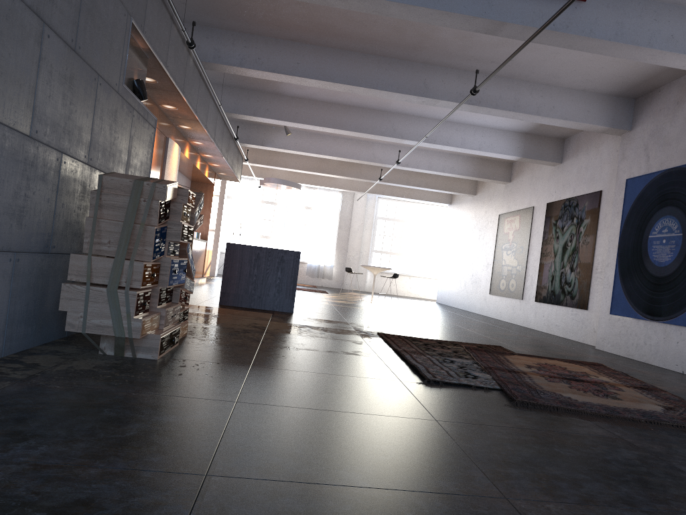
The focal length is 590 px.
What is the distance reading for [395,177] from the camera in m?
17.6

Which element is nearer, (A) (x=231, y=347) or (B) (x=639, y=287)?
(A) (x=231, y=347)

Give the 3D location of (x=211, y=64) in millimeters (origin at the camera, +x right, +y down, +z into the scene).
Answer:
(-2262, -2969, 8540)

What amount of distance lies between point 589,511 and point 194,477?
1433 mm

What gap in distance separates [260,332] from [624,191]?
6250mm

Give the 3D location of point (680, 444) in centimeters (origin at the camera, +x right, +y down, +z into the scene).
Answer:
(183, 101, 347)

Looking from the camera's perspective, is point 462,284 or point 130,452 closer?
point 130,452

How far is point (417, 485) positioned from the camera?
2240mm

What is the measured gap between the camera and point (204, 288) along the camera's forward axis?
41.3 ft

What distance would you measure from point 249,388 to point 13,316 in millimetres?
1529

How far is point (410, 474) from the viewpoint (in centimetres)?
235

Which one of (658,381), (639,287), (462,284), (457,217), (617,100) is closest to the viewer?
(658,381)

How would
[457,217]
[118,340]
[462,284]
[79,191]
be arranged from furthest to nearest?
[457,217] → [462,284] → [79,191] → [118,340]

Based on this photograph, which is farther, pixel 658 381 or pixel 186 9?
pixel 186 9

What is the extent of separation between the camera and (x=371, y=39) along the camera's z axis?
8190 mm

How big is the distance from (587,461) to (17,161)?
11.5ft

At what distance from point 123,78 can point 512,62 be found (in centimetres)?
542

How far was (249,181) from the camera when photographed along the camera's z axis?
889 inches

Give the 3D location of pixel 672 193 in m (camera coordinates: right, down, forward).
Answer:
(4.12, -1.04, 8.03)

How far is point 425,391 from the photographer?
4.11 metres

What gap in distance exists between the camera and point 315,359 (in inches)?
195

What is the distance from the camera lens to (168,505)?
1.80m

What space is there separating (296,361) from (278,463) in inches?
95.4
